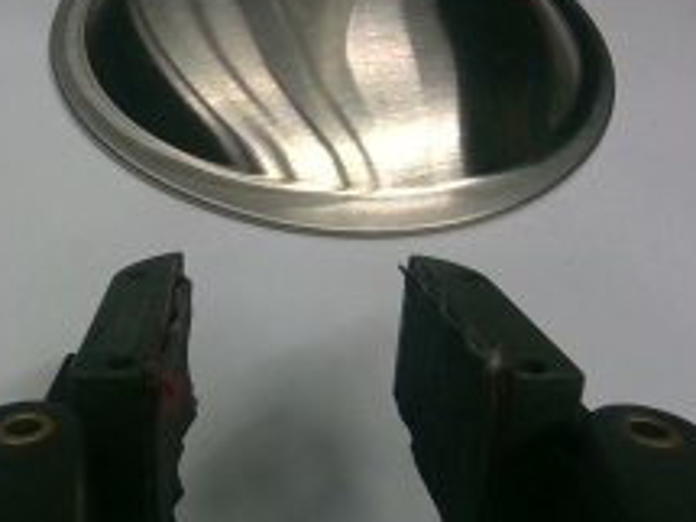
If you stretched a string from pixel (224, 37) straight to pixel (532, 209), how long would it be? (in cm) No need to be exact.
about 9 centimetres
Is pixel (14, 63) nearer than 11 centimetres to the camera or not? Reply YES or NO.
NO
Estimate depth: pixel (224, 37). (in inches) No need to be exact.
about 7 inches
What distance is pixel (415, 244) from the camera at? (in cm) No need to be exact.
about 15 centimetres
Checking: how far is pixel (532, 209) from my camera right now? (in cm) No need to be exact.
about 16 centimetres
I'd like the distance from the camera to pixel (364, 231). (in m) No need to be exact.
about 0.15 metres
